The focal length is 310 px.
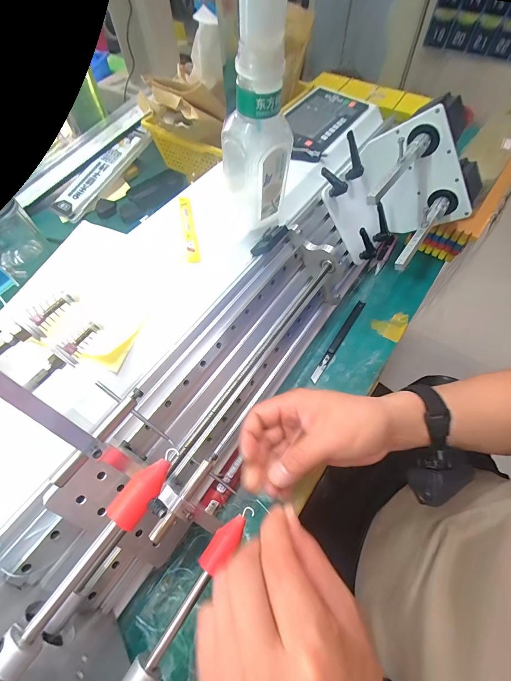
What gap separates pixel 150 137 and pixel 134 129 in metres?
0.038

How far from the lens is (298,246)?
37.4cm

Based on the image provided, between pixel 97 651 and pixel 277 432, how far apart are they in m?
0.207

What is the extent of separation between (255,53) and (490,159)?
17.15 inches

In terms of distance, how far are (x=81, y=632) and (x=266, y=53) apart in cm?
45.8

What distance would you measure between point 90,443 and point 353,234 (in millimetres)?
403

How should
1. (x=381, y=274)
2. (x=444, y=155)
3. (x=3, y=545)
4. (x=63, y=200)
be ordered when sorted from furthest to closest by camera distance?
(x=63, y=200), (x=381, y=274), (x=444, y=155), (x=3, y=545)

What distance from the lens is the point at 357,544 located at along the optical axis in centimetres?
46.1

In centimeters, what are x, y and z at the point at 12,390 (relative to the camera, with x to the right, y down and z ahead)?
(-12.5, 2.6, 16.1)

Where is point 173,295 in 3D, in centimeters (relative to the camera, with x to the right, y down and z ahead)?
(-9.3, -5.1, 35.5)

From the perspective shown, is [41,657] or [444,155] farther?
[444,155]

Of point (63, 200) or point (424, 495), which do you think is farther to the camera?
point (63, 200)

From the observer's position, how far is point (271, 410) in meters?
0.293

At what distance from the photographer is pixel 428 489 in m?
0.279

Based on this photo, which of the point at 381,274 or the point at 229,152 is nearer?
the point at 229,152

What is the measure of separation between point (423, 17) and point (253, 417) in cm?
173.6

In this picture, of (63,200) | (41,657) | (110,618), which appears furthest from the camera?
(63,200)

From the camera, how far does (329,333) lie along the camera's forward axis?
453mm

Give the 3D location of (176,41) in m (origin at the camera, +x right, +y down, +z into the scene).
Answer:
(-0.168, -0.635, 0.661)

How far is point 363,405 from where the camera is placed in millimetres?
284

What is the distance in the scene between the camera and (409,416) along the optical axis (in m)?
0.287

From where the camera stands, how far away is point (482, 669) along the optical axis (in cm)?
20.5

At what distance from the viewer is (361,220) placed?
0.451 m
